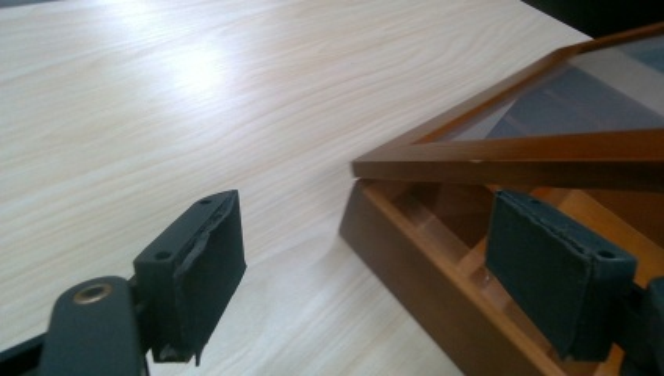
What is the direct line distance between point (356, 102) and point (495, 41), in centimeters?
24.6 cm
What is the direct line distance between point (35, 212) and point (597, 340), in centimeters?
25.8 cm
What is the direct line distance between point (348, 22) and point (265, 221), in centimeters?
28.1 cm
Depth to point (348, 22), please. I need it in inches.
15.3 in
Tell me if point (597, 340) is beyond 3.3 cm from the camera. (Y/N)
Y
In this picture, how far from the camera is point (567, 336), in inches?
2.7 in
